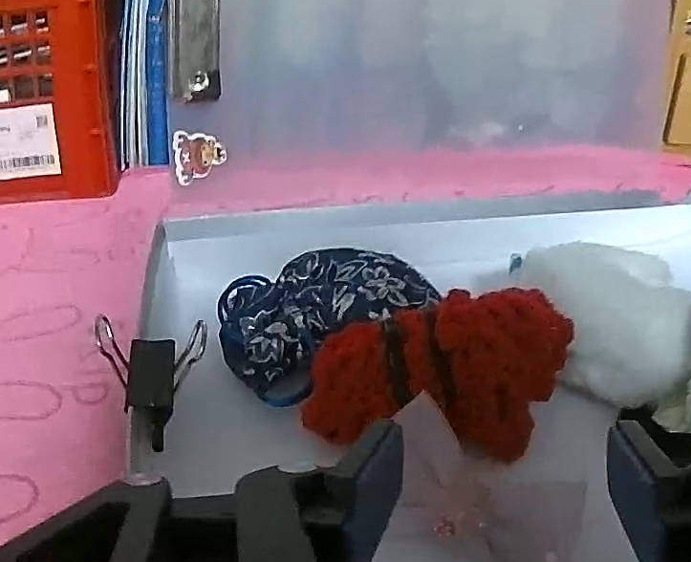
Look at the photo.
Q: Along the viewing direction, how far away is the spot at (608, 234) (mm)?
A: The spot at (608, 234) sits about 346 millimetres away.
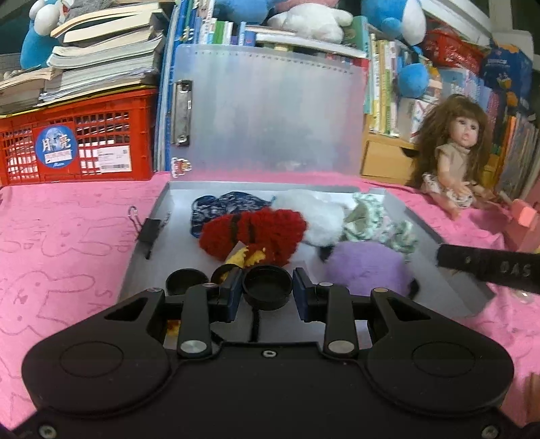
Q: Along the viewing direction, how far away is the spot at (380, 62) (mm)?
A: The spot at (380, 62) sits about 425 millimetres away.
